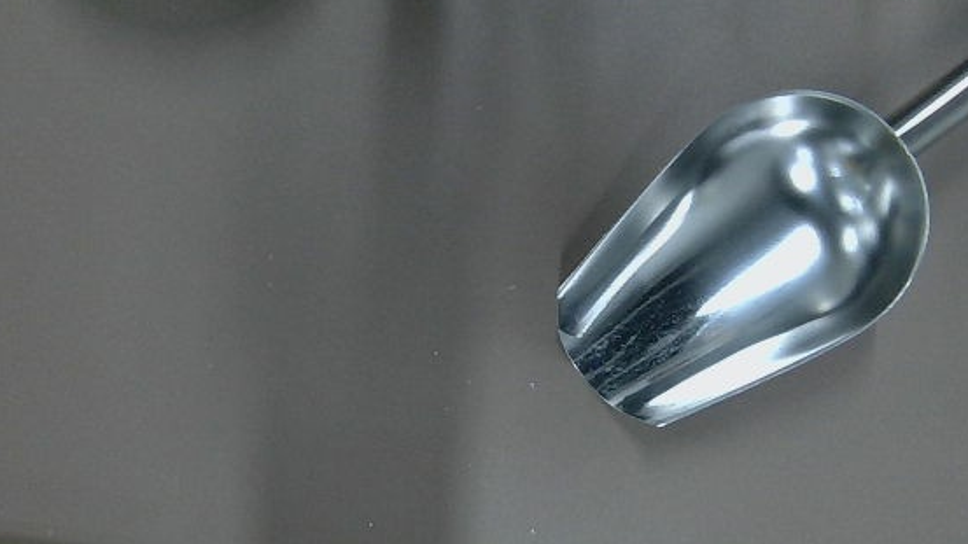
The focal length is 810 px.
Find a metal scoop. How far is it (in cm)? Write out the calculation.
Position in the image: (755, 259)
Opposite edges: (791, 93), (895, 301)
Size in the image = √((895 − 791)² + (301 − 93)²) = 233 px
Actual size ≈ 8.7 cm
Distance = focal length × actual size ÷ size in the image = 810 × 8.7 ÷ 233 = 30.2 cm
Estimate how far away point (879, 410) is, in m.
0.343
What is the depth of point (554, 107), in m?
0.345
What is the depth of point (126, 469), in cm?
35.7
